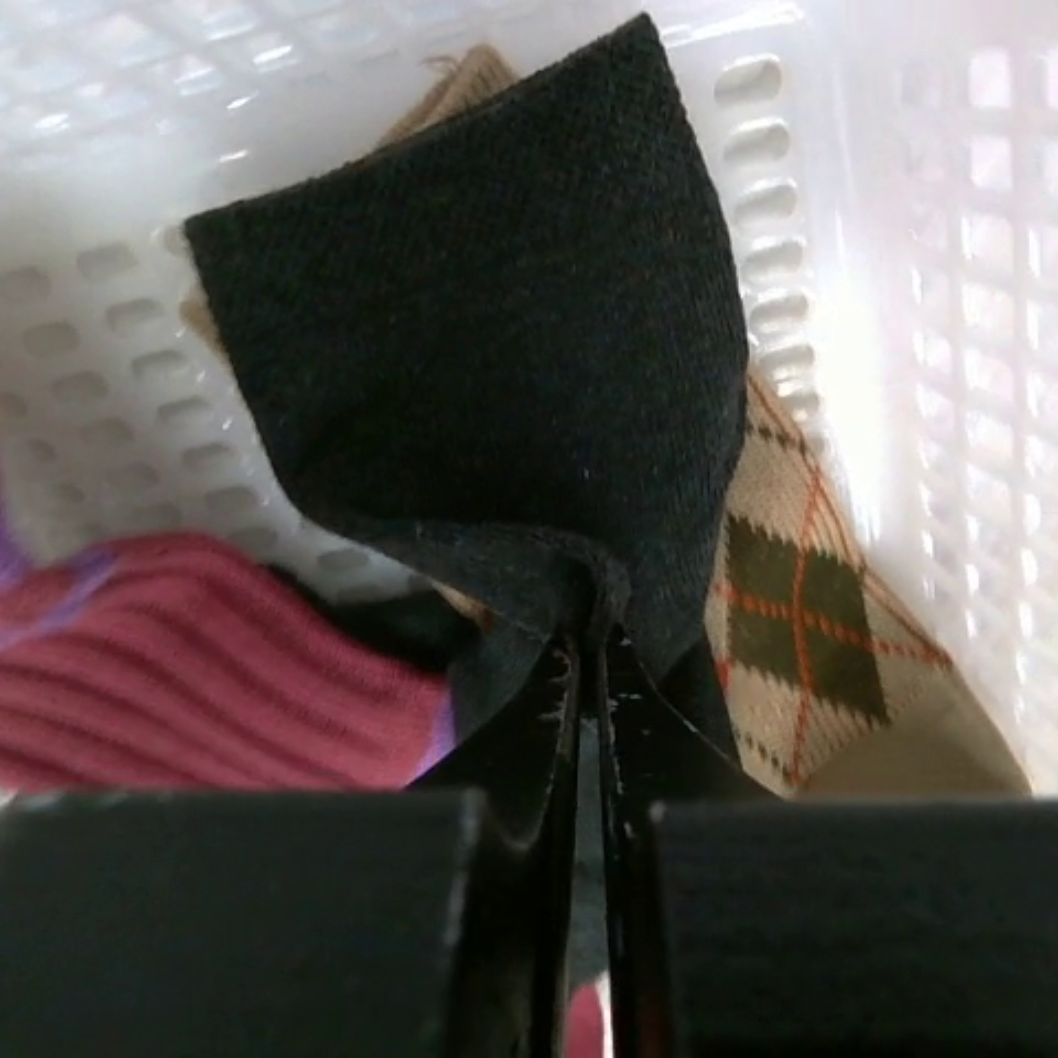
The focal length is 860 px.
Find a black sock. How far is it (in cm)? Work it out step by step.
Pixel: (470, 331)
Edges: (292, 502), (742, 310)
Apparent size = √((742 - 292)² + (502 - 310)²) = 489 px
Physical size ≈ 7.7 cm
Depth = focal length · physical size / apparent size = 860 · 7.7 / 489 = 13.5 cm
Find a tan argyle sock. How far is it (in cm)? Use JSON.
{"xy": [823, 607], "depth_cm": 17.6}
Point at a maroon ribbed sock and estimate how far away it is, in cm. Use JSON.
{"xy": [153, 686], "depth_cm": 16.1}
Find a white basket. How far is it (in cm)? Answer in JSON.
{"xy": [1032, 265], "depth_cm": 11.0}
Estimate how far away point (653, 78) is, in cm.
11.7
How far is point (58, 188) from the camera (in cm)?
13.1
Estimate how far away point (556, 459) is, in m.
0.14
